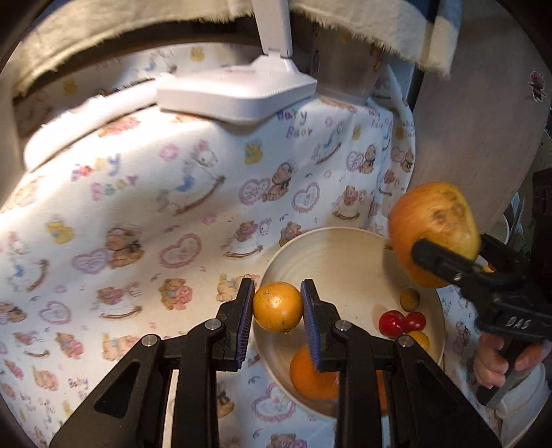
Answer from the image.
the surface at (359, 321) depth (from camera) ... 17.5 cm
lens-to-surface at (277, 69) distance ... 14.8 cm
depth order the surface at (143, 278) vs the surface at (296, 62) - farther ... the surface at (296, 62)
depth offset the surface at (380, 181) relative to the surface at (436, 138) ... 7.9 cm
estimated 3D distance, the surface at (143, 278) to the surface at (436, 138) ... 38.6 cm
